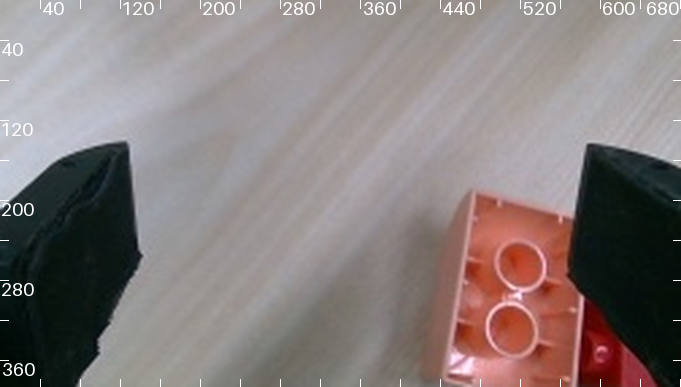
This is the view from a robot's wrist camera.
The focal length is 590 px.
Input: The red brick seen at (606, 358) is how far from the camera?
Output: approx. 14.2 centimetres
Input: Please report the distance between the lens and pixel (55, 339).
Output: approx. 6.9 centimetres
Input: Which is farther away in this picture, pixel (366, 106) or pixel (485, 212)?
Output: pixel (366, 106)
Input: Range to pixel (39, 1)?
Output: approx. 17.5 centimetres
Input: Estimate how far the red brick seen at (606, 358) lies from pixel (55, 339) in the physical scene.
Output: approx. 12.2 centimetres
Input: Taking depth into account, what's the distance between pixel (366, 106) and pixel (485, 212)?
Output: approx. 5.1 centimetres
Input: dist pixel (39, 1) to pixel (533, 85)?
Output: approx. 16.0 centimetres
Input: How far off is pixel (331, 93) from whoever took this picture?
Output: approx. 18.0 centimetres
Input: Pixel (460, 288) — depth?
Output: approx. 14.7 centimetres
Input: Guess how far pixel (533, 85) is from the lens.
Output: approx. 19.0 centimetres
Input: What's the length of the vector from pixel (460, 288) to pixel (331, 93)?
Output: approx. 7.1 centimetres
